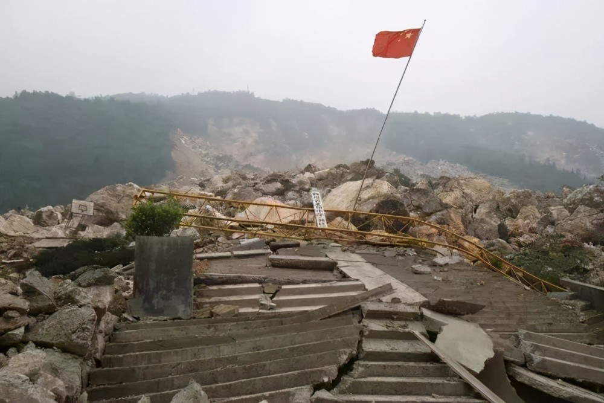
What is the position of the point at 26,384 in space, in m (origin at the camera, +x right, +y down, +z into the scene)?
(-1.80, 1.20, 2.14)

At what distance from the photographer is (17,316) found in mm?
2955

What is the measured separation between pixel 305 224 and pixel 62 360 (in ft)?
28.9

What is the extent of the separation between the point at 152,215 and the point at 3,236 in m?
5.25

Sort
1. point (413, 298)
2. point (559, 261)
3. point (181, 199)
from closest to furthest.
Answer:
point (413, 298), point (559, 261), point (181, 199)

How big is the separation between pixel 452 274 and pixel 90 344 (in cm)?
723

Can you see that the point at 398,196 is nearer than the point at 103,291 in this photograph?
No

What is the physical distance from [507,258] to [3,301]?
13.1 m

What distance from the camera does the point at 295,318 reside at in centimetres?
425

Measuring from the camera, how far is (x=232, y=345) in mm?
3609

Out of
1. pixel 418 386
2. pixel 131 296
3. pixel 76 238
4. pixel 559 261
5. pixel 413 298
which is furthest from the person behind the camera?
pixel 559 261

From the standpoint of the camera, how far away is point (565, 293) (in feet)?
24.5

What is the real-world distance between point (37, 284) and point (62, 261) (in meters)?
2.71

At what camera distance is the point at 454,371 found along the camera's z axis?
3664 millimetres

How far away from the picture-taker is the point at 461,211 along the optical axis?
16812mm

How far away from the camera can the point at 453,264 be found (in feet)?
27.5

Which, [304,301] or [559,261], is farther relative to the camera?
[559,261]

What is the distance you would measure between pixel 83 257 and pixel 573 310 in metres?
9.37

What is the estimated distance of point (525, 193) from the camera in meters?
17.8

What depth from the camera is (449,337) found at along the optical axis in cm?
434

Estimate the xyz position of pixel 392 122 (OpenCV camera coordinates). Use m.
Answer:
(12.07, -10.43, 43.31)

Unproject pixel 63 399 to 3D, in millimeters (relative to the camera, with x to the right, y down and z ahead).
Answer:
(-1731, 1435, 2363)
